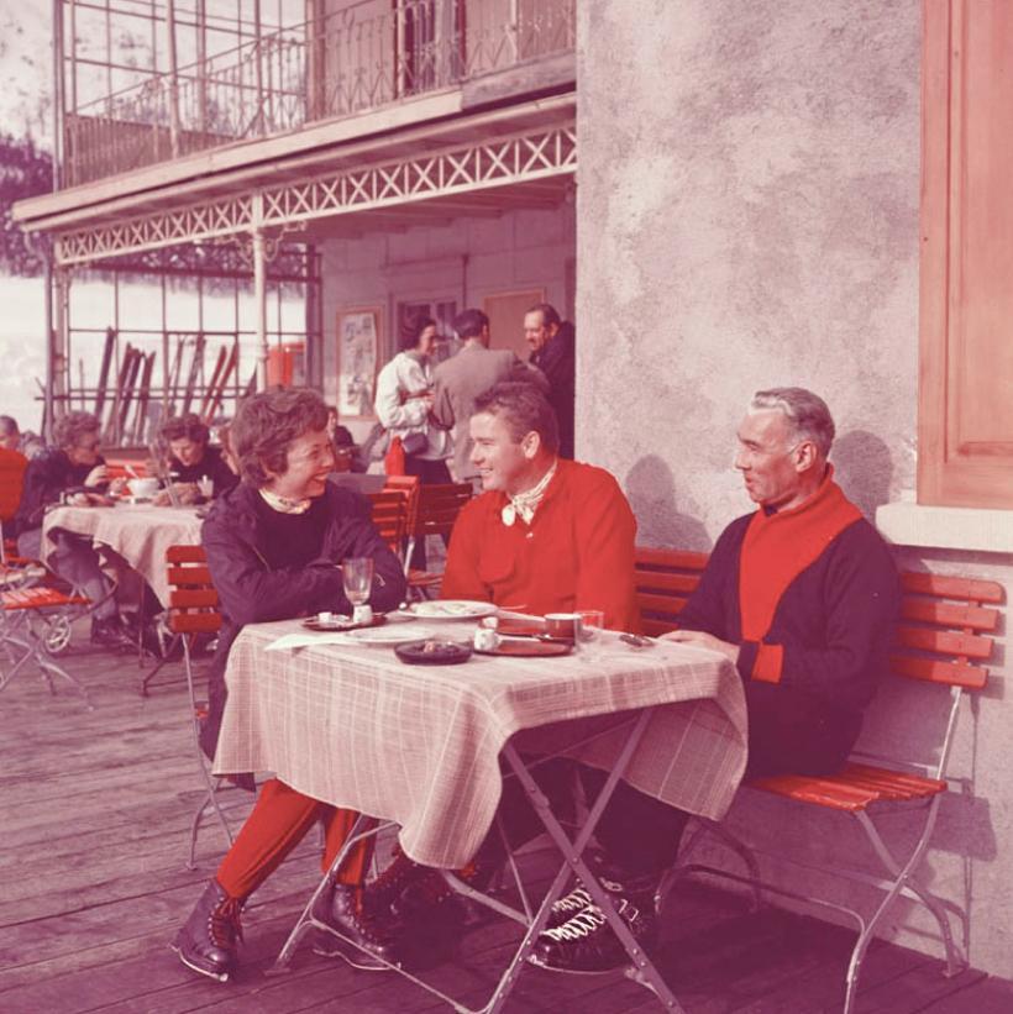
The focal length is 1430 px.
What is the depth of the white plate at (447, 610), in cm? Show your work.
Opposite edges: (408, 610), (497, 610)
Actual span ≈ 22.5 cm
Apparent span = 497 − 408 = 89 px
Distance from the camera = focal length × actual span ÷ apparent span = 1430 × 22.5 ÷ 89 = 361.5 cm
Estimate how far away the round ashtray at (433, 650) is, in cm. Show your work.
Opposite edges: (393, 651), (472, 651)
Actual span ≈ 16.8 cm
Apparent span = 472 − 393 = 79 px
Distance from the camera = focal length × actual span ÷ apparent span = 1430 × 16.8 ÷ 79 = 304.1 cm
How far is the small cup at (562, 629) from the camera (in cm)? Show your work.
Opposite edges: (544, 623), (581, 623)
Actual span ≈ 8.5 cm
Apparent span = 581 − 544 = 37 px
Distance from the camera = focal length × actual span ÷ apparent span = 1430 × 8.5 ÷ 37 = 328.5 cm
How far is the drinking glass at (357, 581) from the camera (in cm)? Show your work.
Opposite edges: (357, 557), (359, 606)
Actual span ≈ 11.5 cm
Apparent span = √((359 − 357)² + (606 − 557)²) = 49 px
Distance from the camera = focal length × actual span ÷ apparent span = 1430 × 11.5 ÷ 49 = 335.6 cm
